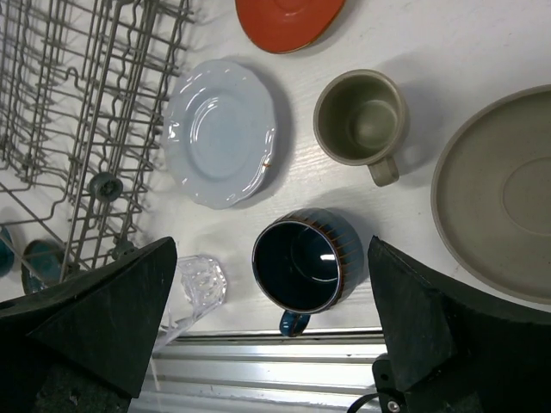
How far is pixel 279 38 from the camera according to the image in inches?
12.12

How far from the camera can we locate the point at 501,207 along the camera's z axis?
24.2cm

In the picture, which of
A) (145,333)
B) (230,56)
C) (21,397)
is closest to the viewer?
(21,397)

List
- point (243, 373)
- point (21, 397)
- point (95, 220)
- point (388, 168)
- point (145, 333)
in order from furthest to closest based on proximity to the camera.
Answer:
point (95, 220) → point (243, 373) → point (388, 168) → point (145, 333) → point (21, 397)

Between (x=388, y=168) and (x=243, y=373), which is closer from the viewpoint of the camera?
(x=388, y=168)

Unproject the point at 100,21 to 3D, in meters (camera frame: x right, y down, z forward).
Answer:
(-0.241, -0.241, 0.442)

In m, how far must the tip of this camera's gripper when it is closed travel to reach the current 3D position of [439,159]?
0.168

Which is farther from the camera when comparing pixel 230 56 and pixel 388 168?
pixel 230 56

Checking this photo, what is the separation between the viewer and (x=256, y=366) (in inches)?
14.46

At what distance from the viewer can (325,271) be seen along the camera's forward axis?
0.311 metres

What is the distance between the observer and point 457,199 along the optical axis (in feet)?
0.832

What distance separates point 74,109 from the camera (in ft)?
1.606

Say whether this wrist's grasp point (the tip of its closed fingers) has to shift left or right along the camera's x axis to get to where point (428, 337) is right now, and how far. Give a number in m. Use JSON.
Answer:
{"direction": "right", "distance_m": 0.043}

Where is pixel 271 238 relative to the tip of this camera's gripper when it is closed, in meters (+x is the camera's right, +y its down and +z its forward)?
(-0.004, 0.011, 0.140)

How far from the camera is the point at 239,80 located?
0.329 meters

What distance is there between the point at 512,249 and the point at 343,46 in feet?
0.689

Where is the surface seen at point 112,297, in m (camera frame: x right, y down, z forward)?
(-0.049, 0.026, 0.096)

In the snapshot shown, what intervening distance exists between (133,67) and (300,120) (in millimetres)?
242

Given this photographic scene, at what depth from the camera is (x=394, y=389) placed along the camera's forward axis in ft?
0.936

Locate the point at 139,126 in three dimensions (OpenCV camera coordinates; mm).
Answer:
(-180, -99, 423)

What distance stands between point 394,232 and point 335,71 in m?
0.150

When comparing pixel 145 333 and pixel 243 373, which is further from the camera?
pixel 243 373

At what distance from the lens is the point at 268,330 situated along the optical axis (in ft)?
1.174

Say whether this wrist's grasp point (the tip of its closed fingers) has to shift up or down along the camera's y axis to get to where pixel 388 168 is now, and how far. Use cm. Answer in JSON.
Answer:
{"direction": "up", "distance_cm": 4.5}

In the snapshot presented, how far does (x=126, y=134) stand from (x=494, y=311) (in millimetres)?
455

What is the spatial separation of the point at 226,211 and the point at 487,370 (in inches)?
12.77

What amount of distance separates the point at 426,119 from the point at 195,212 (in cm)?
26.1
